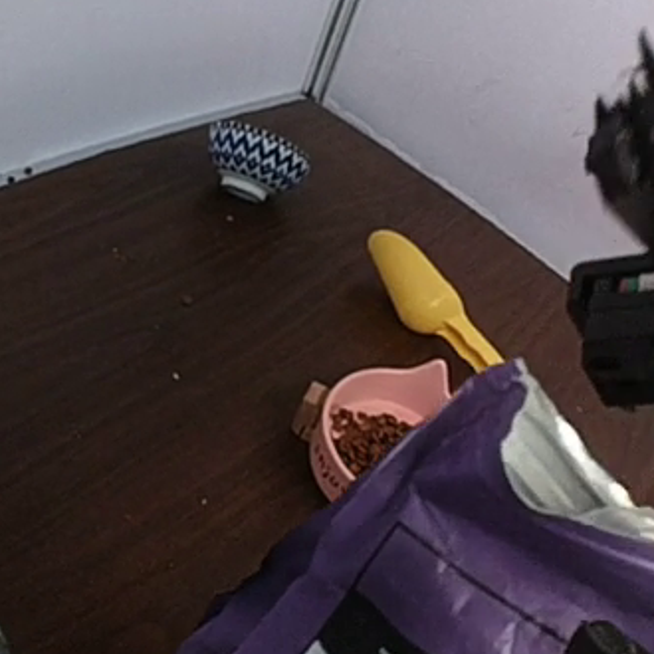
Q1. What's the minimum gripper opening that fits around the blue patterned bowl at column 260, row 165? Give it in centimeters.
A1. 10.0

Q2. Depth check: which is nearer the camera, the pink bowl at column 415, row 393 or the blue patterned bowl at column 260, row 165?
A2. pink bowl

